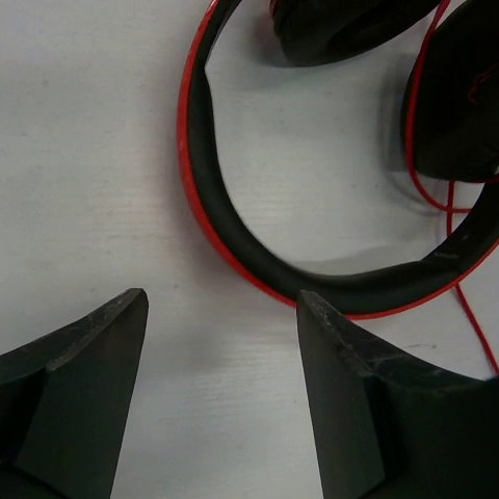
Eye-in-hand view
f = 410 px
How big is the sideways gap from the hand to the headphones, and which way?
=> right by 106 mm
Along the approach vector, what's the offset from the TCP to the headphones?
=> about 66 mm
